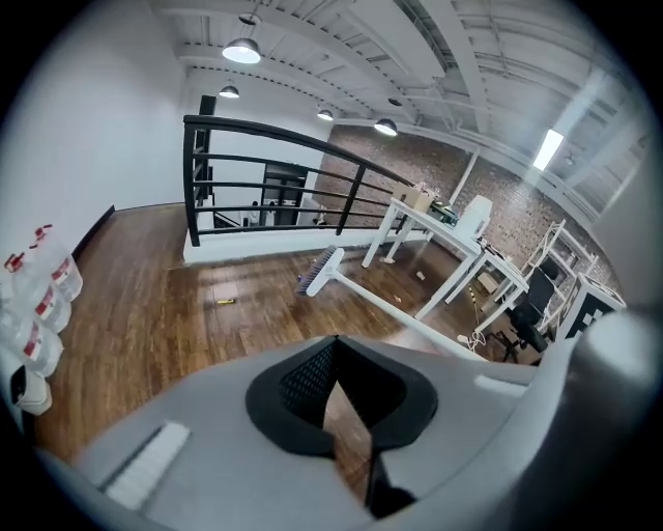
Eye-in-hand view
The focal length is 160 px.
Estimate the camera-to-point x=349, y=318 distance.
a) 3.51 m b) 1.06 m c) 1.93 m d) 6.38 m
b

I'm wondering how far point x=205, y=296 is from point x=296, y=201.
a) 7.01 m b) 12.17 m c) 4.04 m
a

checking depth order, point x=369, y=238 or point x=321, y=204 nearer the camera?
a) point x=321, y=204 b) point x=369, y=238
b

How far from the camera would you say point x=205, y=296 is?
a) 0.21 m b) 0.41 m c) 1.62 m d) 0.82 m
d

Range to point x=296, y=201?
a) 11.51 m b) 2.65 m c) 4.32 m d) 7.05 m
d

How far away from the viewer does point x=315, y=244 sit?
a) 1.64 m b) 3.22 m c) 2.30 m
a

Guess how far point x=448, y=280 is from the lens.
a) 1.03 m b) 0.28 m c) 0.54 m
a

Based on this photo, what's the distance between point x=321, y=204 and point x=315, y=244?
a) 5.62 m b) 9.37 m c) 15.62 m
a

